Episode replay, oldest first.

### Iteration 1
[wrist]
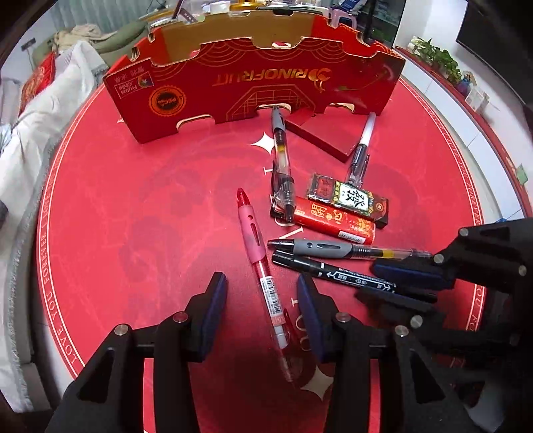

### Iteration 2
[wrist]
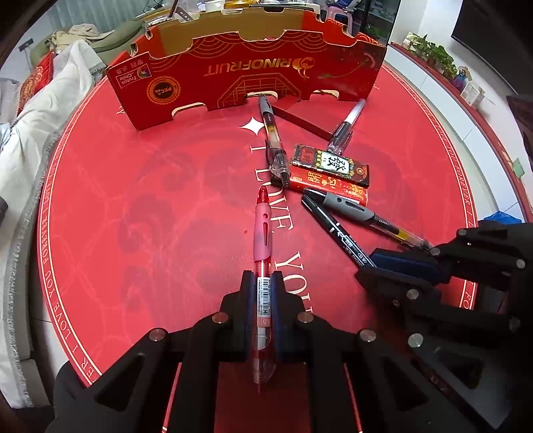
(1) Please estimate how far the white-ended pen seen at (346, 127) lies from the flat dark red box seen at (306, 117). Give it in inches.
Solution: 1.6
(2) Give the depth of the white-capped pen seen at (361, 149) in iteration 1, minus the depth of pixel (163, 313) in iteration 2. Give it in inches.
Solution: 1.6
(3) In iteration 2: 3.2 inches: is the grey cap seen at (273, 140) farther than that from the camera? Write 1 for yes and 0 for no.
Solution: 1
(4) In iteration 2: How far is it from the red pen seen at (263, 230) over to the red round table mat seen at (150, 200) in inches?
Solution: 3.8
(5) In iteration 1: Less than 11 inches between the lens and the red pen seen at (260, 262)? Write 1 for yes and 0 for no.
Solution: 1
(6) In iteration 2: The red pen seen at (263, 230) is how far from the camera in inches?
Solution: 5.2
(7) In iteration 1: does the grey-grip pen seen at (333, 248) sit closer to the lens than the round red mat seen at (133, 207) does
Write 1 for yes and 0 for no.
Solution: 1
